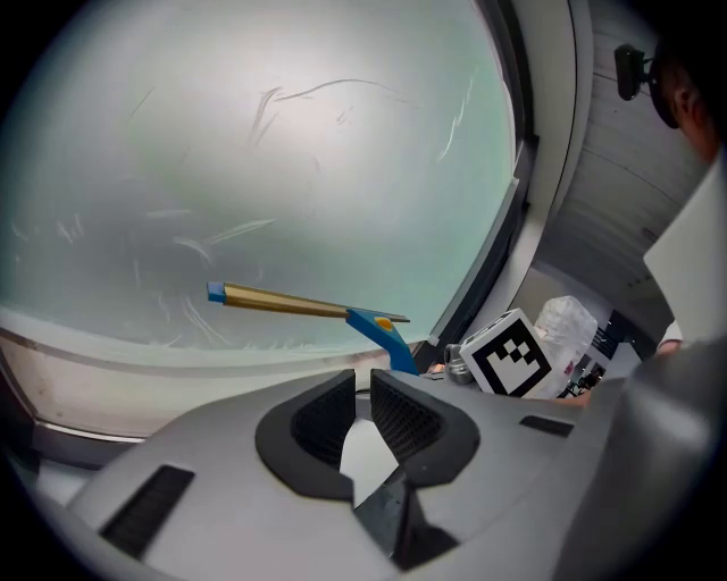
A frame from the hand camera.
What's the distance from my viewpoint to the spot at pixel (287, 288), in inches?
10.4 in
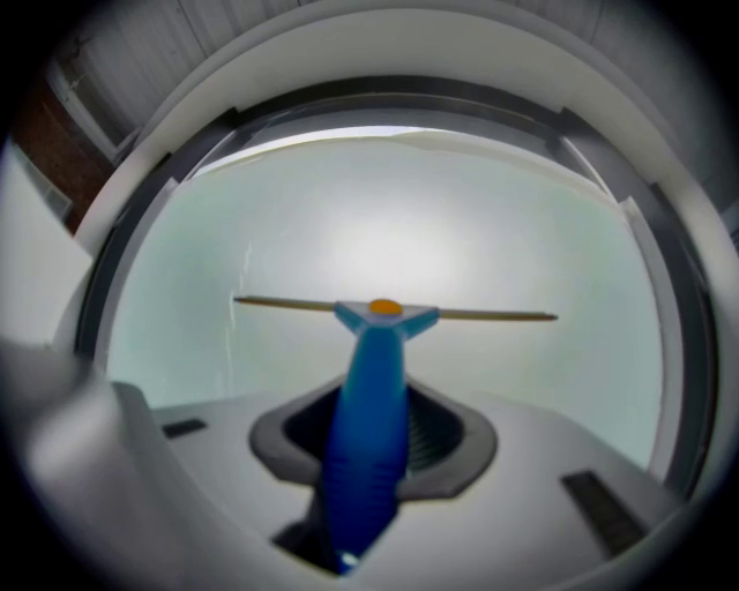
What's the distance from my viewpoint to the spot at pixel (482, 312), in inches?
6.6 in
